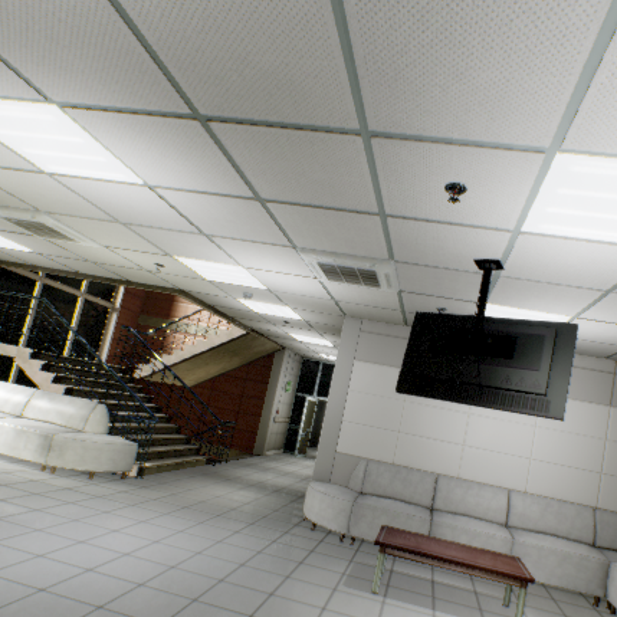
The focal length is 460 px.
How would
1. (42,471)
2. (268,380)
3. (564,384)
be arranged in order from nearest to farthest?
(564,384), (42,471), (268,380)

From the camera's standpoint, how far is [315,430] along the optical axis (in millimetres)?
18590

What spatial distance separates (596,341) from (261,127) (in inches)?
200

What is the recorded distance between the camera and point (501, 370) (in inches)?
150

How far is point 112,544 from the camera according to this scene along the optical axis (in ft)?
15.3

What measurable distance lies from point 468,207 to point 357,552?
4608 mm

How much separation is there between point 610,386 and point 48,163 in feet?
24.0

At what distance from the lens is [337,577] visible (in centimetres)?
466

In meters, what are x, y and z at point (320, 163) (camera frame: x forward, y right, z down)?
(3.10, 0.09, -0.91)

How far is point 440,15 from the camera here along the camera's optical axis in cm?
182

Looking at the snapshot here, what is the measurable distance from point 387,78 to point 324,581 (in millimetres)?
4499

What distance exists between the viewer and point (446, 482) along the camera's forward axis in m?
6.40

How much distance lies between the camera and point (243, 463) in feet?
37.1

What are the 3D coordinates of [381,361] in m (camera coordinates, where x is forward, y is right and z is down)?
(7.28, 1.21, 0.88)

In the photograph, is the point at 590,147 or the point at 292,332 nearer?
the point at 590,147

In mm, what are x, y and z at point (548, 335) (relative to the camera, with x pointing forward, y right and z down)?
(3740, 2070, 236)

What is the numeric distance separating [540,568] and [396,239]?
4593 millimetres

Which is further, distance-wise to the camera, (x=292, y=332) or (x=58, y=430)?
(x=292, y=332)

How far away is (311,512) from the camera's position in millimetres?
6332

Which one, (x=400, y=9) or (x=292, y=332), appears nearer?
(x=400, y=9)

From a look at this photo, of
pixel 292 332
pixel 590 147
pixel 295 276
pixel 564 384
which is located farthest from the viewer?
pixel 292 332

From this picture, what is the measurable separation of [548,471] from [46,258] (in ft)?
28.8

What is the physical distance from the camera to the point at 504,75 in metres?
2.00
